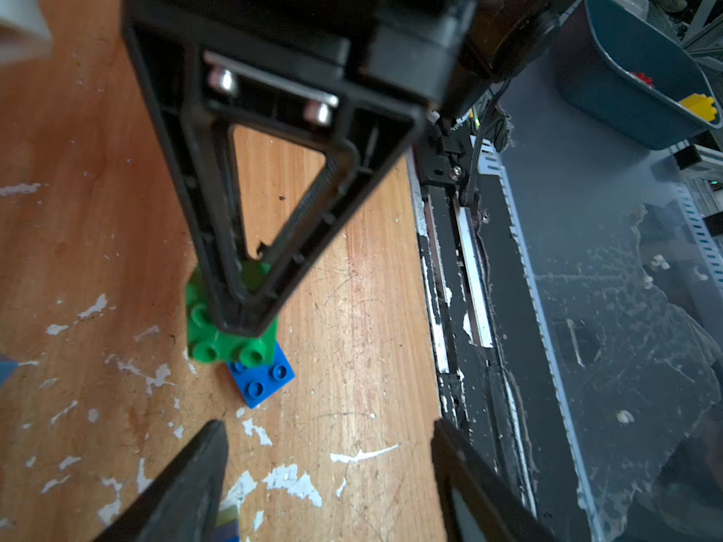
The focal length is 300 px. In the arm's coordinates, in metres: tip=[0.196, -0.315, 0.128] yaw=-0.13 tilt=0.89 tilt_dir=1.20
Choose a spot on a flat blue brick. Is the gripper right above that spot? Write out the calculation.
Flat blue brick: at (264, 380)
Spot straight below the gripper: (279, 413)
Error right in the picture ≈ -0.012 m
Error up in the picture ≈ 0.019 m
Picture right, in the arm's axes = (cos(yaw), sin(yaw)) = (cos(-0.13), sin(-0.13)) = (0.992, -0.130)
Picture up, in the arm's axes = (-sin(yaw), cos(yaw)) = (0.130, 0.992)
Move = error right · picture right + error up · picture up = -0.012 · (0.992, -0.130) + 0.019 · (0.130, 0.992) = (-0.009, 0.020) m
Goal = tip + move = (0.196, -0.315) + (-0.009, 0.020) = (0.187, -0.295) m
Distance to move = √((-0.009)² + 0.020²) = 0.022 m
Lined up (within 0.02 m)? 0.022 ≥ 0.02, so no
